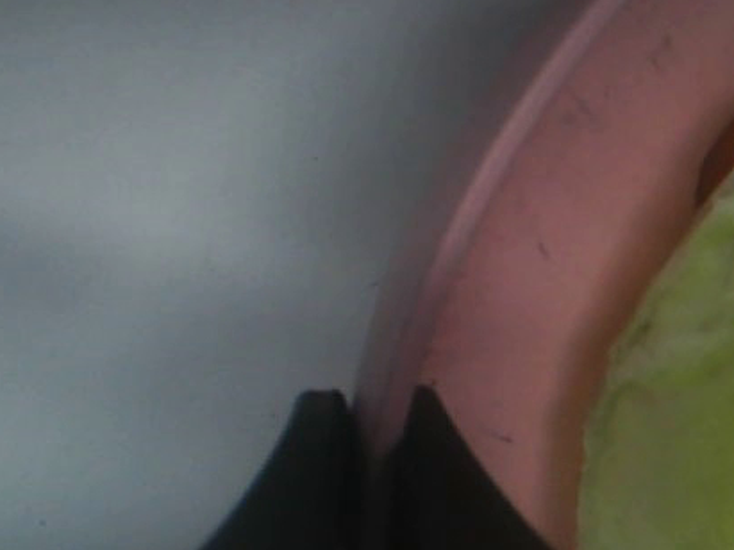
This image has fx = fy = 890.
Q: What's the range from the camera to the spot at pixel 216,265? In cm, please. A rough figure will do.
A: 22 centimetres
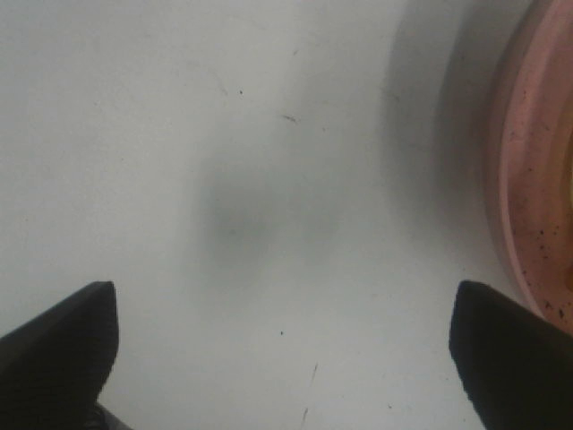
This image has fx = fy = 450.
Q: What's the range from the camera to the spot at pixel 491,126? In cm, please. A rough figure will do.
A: 19 centimetres
